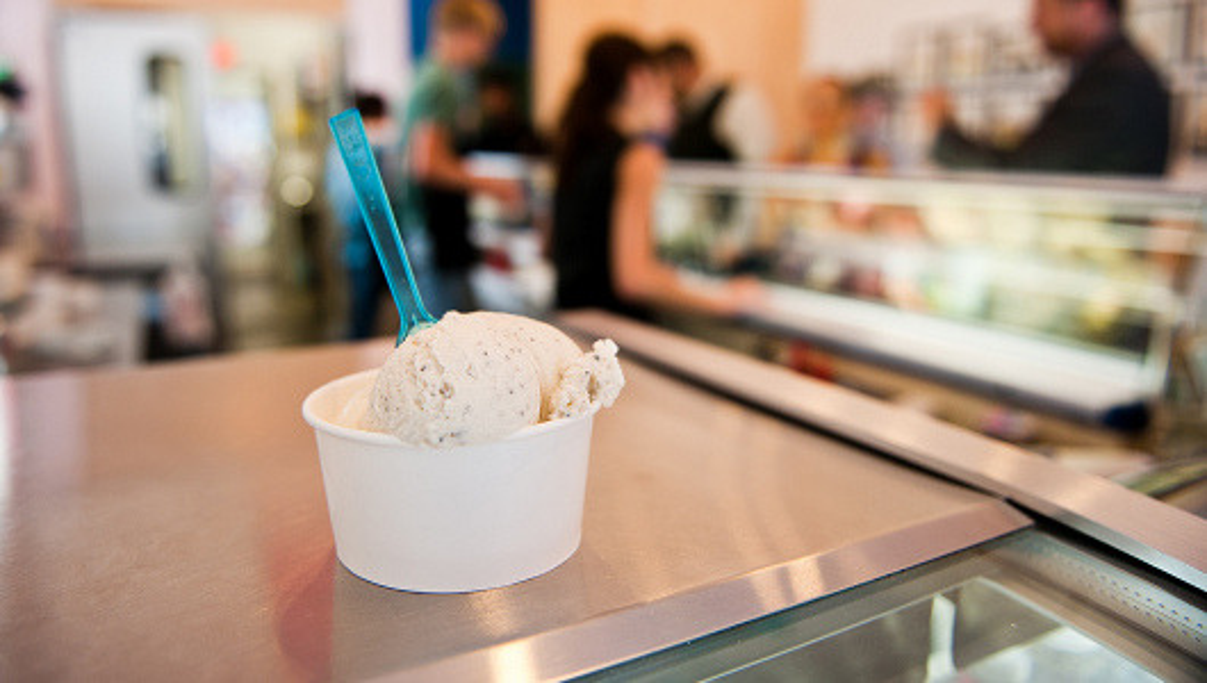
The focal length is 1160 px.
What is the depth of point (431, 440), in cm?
34.0
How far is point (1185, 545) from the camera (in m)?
0.400
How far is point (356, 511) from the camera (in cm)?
37.0
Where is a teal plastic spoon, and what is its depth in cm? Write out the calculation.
Location: (381, 221)
Edge pixels: (345, 112), (417, 328)
Span in pixels = √((417 − 345)² + (328 − 112)²) = 228 px
True span ≈ 7.8 cm
Distance from the camera = focal length × true span ÷ span in pixels = 1160 × 7.8 ÷ 228 = 39.7 cm
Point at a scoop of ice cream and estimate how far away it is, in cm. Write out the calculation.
Location: (483, 381)
Edge pixels: (349, 401), (618, 363)
Span in pixels = √((618 − 349)² + (401 − 363)²) = 272 px
True span ≈ 8.2 cm
Distance from the camera = focal length × true span ÷ span in pixels = 1160 × 8.2 ÷ 272 = 35.0 cm
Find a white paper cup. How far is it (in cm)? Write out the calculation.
Location: (449, 499)
Edge pixels: (324, 486), (581, 515)
Span in pixels = √((581 − 324)² + (515 − 486)²) = 259 px
True span ≈ 8.1 cm
Distance from the camera = focal length × true span ÷ span in pixels = 1160 × 8.1 ÷ 259 = 36.3 cm
